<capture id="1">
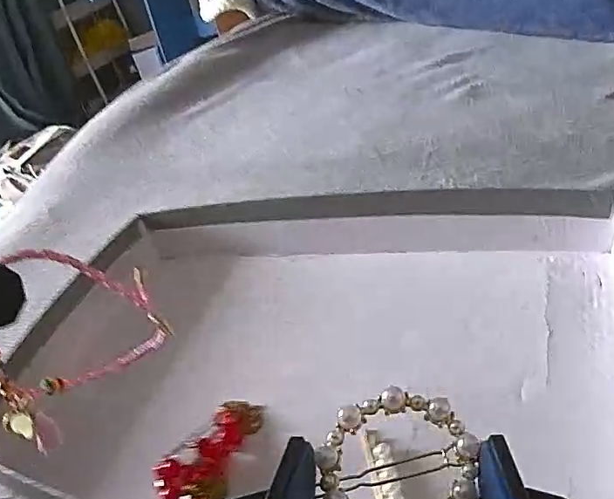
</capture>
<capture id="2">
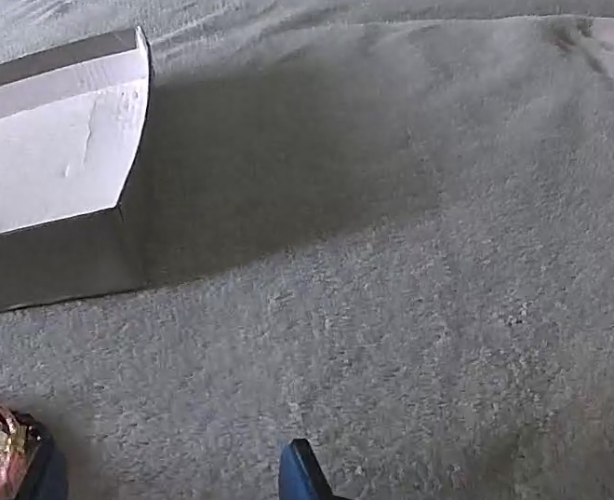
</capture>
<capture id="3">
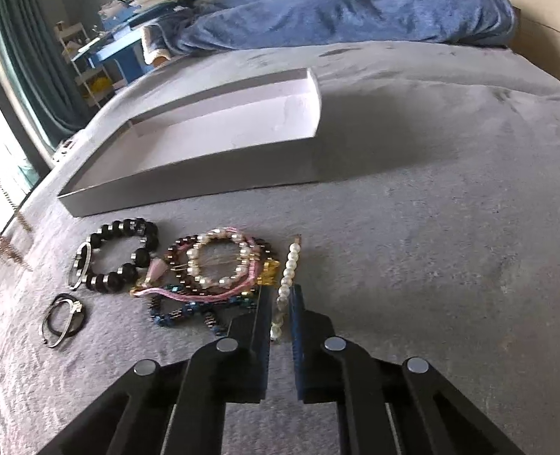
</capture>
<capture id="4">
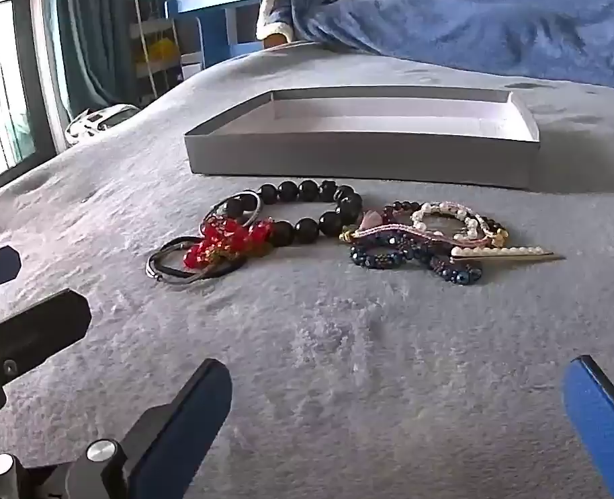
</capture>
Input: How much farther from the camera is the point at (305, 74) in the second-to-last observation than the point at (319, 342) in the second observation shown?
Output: 4.3 inches
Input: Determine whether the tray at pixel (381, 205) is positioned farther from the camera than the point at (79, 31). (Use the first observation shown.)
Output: no
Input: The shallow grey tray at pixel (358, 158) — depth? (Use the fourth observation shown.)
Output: 11.8 inches
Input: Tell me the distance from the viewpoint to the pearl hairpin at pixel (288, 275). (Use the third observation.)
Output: 5.3 inches
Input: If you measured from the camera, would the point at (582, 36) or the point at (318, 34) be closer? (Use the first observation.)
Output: the point at (582, 36)
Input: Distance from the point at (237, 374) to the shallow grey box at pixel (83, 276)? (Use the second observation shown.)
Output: 2.7 inches
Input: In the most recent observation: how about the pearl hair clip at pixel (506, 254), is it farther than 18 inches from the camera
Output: no
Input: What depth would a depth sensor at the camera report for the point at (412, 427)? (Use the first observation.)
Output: 7.6 inches
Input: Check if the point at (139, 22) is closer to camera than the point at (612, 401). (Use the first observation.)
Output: no
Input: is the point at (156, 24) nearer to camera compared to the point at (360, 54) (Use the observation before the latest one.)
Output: no
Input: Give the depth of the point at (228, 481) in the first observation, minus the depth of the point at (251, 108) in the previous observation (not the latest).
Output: -4.5 inches
